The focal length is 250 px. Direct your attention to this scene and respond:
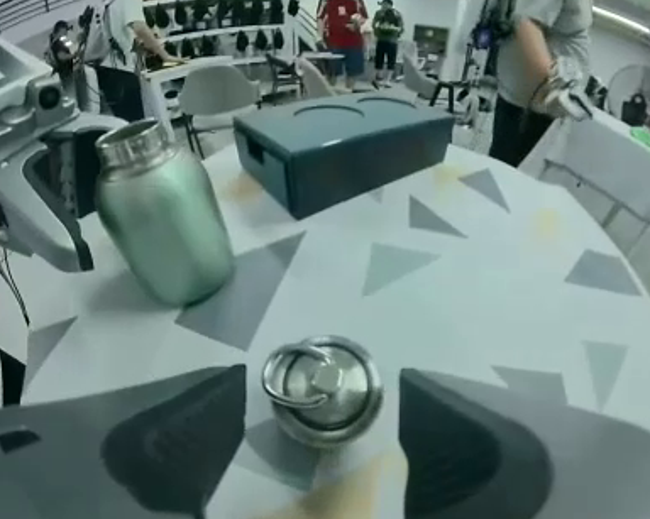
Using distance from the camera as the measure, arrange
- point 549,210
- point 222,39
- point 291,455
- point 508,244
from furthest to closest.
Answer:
1. point 222,39
2. point 549,210
3. point 508,244
4. point 291,455

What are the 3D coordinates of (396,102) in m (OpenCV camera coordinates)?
(0.102, -0.219, 0.310)

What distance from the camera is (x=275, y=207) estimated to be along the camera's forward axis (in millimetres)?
258

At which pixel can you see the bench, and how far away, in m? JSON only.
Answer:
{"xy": [501, 266], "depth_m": 0.196}

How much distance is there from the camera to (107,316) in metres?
0.165

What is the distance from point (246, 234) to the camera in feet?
0.752

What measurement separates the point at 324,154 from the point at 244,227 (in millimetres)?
102

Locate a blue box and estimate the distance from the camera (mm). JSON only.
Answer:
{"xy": [341, 147], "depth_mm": 214}

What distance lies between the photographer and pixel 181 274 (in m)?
0.155

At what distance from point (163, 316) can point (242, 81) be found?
55.37 inches

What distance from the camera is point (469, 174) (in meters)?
0.310

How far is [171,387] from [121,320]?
14.8cm

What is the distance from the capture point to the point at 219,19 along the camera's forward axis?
6.772 ft

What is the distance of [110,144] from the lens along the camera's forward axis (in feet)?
0.321

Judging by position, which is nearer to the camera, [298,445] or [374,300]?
[298,445]

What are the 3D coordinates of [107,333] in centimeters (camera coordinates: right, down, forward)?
(-16.5, 5.9, 15.5)

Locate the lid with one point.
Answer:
(324,389)

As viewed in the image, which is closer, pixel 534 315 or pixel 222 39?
pixel 534 315

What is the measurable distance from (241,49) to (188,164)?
3433mm

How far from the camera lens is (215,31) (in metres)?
2.087
